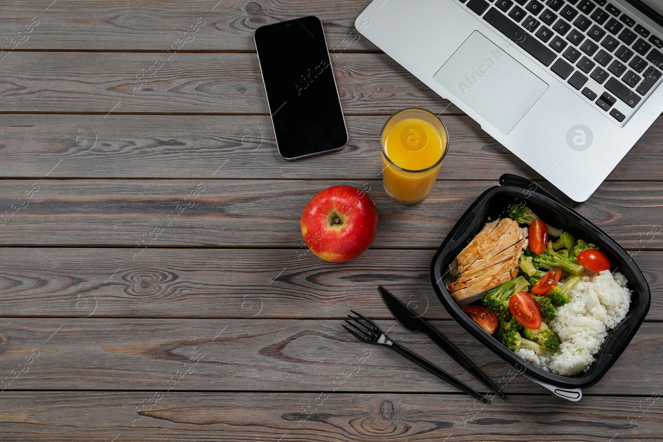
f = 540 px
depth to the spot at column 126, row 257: 24 inches
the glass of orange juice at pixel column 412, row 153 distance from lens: 22 inches
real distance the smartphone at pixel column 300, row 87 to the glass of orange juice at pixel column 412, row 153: 6 inches
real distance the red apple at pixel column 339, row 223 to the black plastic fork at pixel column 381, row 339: 5 inches
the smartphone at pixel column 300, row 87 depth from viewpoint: 24 inches
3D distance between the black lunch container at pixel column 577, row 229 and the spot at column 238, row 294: 14 inches
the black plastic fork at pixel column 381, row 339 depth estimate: 23 inches
